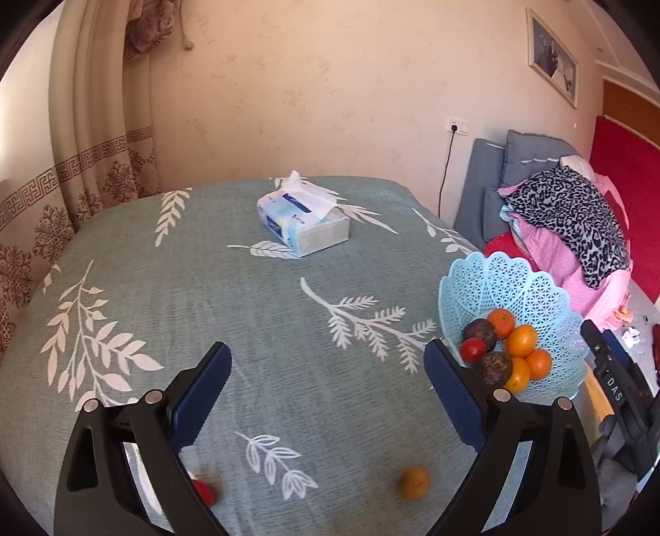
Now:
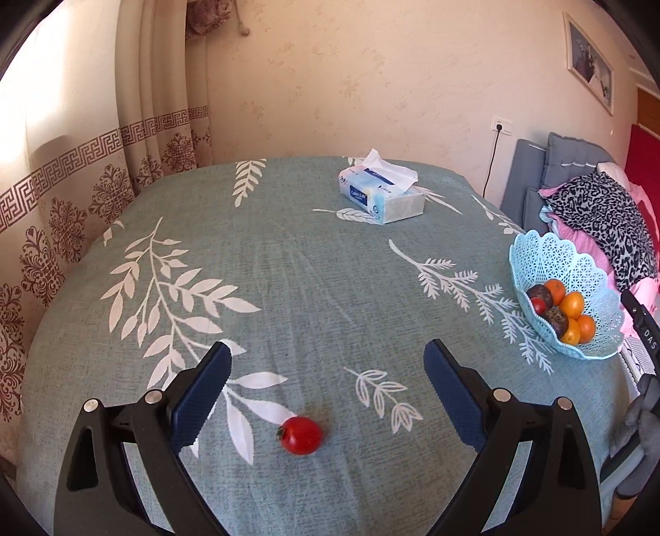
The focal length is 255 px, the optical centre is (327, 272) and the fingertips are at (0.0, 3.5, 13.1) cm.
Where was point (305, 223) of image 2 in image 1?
[216, 264]
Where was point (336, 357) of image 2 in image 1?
[229, 420]
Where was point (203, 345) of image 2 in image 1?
[117, 402]
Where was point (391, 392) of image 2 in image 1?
[283, 459]
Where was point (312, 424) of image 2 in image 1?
[205, 485]
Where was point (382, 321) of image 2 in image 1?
[279, 379]
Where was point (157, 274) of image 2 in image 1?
[83, 327]
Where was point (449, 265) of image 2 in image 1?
[369, 303]
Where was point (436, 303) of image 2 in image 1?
[346, 354]
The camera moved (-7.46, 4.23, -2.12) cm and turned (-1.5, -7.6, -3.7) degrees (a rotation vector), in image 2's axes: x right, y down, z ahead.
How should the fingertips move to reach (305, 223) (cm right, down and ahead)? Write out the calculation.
Same point in image 1: (216, 264)
Lens distortion: too large to triangulate
Depth by eye ≈ 36.1 cm
Right of the camera ≈ -3.1 cm
Down from the camera ≈ -7.1 cm
From the fingertips = (right, down, depth) − fingertips = (-3.1, -7.1, 36.1) − (0.0, 3.5, 13.1) = (-3.1, -10.6, 23.0) cm
Between the fingers? no
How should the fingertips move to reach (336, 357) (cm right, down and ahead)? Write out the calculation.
Same point in image 1: (229, 420)
Lens distortion: too large to triangulate
Depth by eye ≈ 21.1 cm
Right of the camera ≈ 0.8 cm
Down from the camera ≈ 7.3 cm
From the fingertips = (right, down, depth) − fingertips = (0.8, 7.3, 21.1) − (0.0, 3.5, 13.1) = (0.8, 3.8, 8.0) cm
Between the fingers? no
